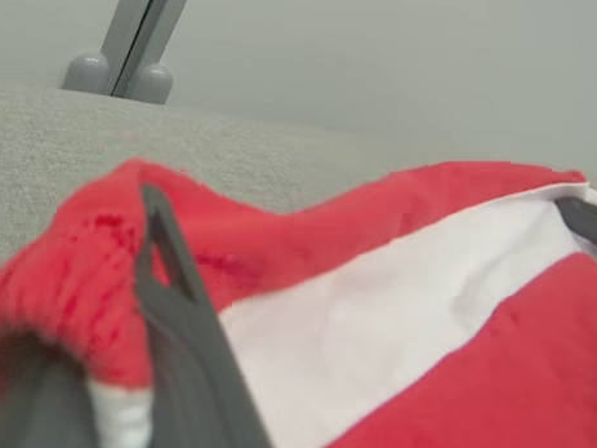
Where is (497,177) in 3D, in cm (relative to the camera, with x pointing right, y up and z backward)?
(7.7, 2.0, -28.0)

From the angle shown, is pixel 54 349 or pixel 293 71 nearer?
pixel 54 349

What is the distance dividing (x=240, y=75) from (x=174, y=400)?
63.9 cm

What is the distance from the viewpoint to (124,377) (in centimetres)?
6.6

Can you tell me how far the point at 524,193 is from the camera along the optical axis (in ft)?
0.931

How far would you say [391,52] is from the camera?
0.746 meters

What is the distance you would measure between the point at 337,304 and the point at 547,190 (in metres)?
0.131

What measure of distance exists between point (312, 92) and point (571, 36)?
338 millimetres

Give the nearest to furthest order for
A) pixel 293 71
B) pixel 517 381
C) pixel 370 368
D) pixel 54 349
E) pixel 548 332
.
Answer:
pixel 54 349 < pixel 370 368 < pixel 517 381 < pixel 548 332 < pixel 293 71

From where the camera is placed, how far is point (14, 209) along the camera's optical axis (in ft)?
0.653

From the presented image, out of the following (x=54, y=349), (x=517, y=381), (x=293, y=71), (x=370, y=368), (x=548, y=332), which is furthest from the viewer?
(x=293, y=71)

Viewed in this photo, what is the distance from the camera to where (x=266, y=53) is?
2.205 ft

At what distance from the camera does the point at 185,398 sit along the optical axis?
6.8 cm

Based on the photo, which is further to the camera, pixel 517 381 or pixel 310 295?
pixel 517 381

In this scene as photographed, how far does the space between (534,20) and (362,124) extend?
226 mm

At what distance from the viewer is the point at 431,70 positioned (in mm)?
792

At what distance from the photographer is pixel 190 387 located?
6.9 centimetres

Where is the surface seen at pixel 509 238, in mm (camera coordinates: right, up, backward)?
(77, -4, -265)

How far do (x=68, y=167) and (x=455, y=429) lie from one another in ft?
0.510

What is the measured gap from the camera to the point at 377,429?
180mm

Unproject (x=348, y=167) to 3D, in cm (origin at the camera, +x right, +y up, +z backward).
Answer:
(2.5, 3.1, -34.7)
